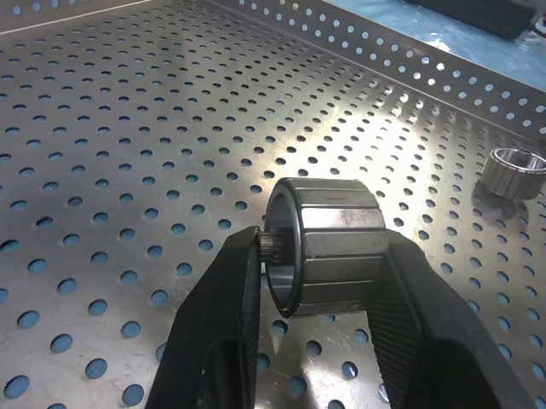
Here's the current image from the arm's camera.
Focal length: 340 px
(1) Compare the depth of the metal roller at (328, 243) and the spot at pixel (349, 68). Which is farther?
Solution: The spot at pixel (349, 68) is further.
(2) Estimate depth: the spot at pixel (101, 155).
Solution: Its depth is about 174 mm.
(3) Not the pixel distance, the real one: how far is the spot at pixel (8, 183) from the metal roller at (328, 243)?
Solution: Looks like 150 mm.
